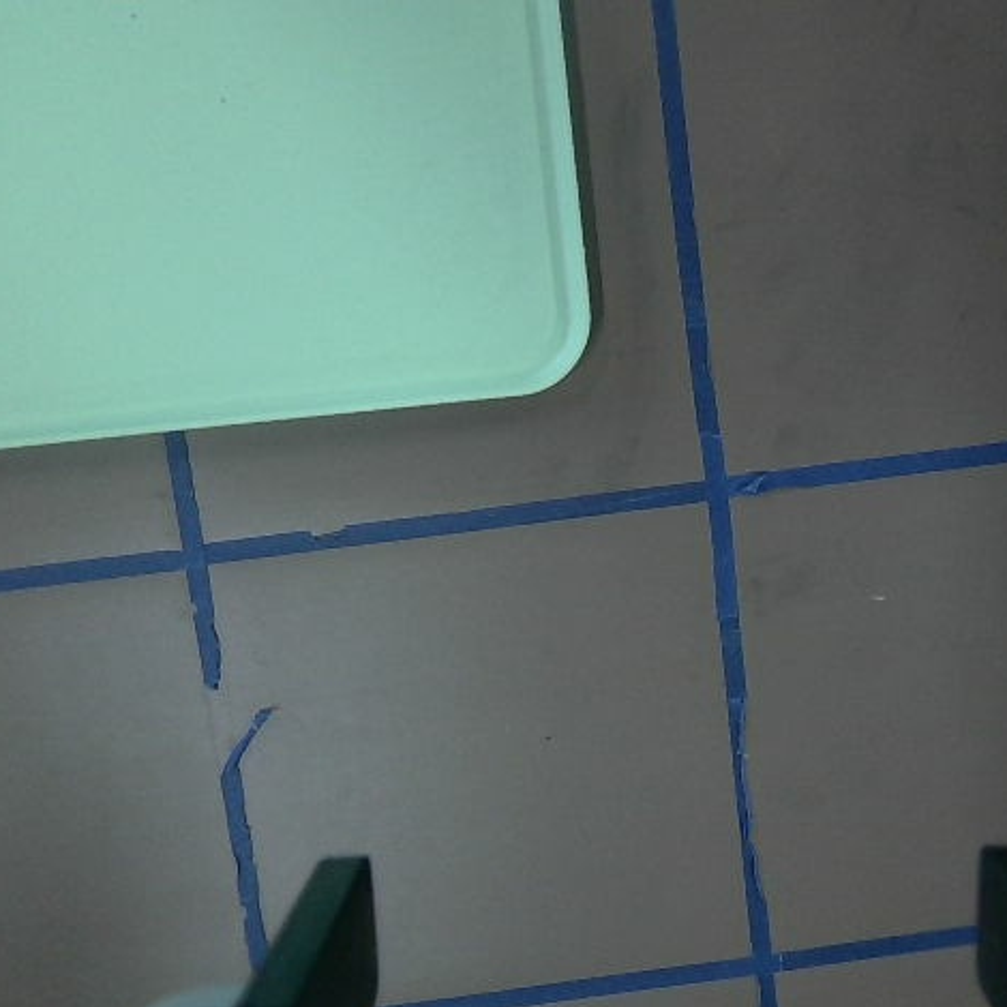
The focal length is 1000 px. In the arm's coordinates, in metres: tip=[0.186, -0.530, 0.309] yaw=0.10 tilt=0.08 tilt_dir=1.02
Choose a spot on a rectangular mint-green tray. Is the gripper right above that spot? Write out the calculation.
Rectangular mint-green tray: pixel (193, 213)
Going straight down, the gripper lands at: (597, 610)
Error right in the image ~ -0.175 m
Error up in the image ~ 0.183 m
Image right, in the arm's axes = (cos(yaw), sin(yaw)) = (cos(0.10), sin(0.10)) = (0.995, 0.100)
Image up, in the arm's axes = (-sin(yaw), cos(yaw)) = (-0.100, 0.995)
Move = error right * image right + error up * image up = -0.175 * (0.995, 0.100) + 0.183 * (-0.100, 0.995) = (-0.192, 0.165) m
Target = tip + move = (0.186, -0.530) + (-0.192, 0.165) = (-0.006, -0.365) m
Length of the move = sqrt((-0.192)**2 + 0.165**2) = 0.253 m
Lined up (within 0.02 m)? 0.253 >= 0.02, so no
